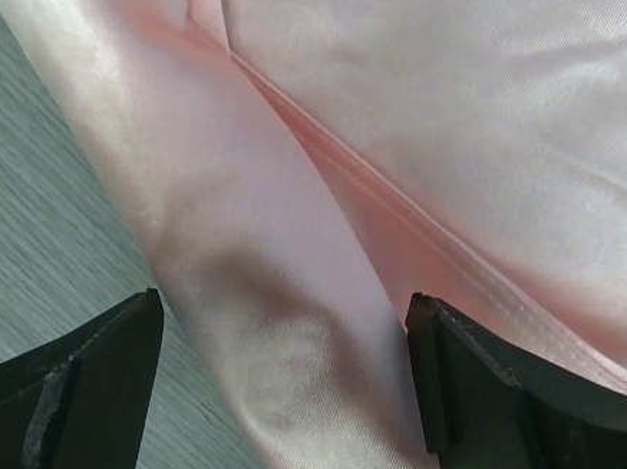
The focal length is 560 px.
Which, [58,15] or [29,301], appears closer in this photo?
[58,15]

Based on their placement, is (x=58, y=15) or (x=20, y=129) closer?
(x=58, y=15)

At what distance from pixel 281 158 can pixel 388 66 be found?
40 millimetres

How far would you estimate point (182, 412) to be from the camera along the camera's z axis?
0.583ft

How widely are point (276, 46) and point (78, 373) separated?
0.094 m

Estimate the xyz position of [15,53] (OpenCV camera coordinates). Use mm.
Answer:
(-79, -48, 147)

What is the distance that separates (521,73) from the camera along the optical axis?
145mm

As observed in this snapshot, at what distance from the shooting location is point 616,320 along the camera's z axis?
0.164 meters

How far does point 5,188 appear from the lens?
0.517ft

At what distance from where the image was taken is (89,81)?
117 mm

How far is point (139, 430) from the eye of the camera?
0.420 ft

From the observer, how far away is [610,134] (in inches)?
5.88

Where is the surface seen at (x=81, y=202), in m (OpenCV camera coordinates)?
(-0.066, -0.009, 0.158)

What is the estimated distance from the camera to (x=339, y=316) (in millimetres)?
130

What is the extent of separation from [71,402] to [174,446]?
10.2 centimetres

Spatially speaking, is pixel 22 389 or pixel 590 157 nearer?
pixel 22 389

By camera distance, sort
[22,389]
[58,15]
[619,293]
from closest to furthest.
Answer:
[22,389], [58,15], [619,293]

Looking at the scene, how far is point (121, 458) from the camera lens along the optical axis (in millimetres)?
115

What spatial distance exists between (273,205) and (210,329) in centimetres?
3.3

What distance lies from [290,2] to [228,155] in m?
0.046

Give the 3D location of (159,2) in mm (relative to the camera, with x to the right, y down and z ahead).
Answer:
(-35, -53, 127)

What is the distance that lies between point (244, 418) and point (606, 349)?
4.23 inches

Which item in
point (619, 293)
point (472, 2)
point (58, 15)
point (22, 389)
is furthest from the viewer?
point (619, 293)
